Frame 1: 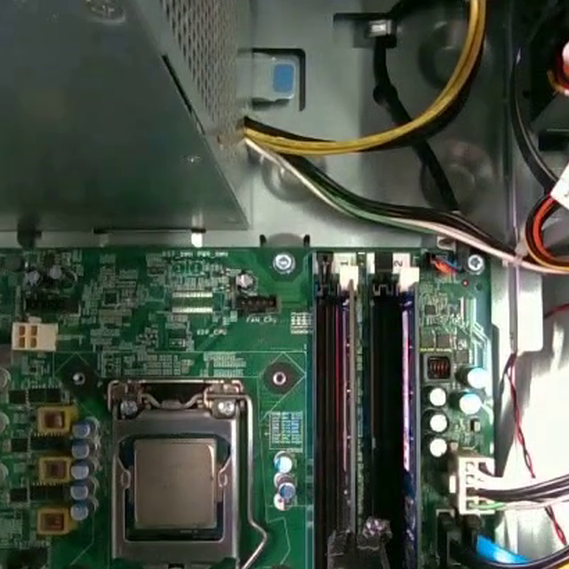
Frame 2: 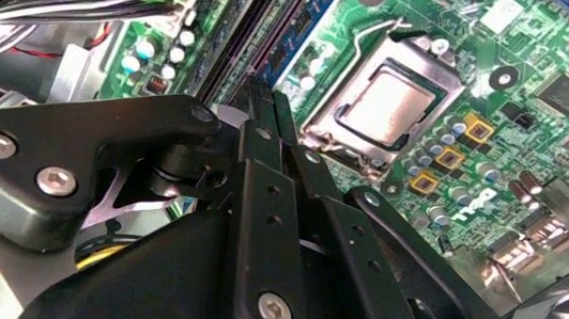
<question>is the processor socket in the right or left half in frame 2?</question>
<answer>right</answer>
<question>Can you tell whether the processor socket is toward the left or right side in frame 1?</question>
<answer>left</answer>
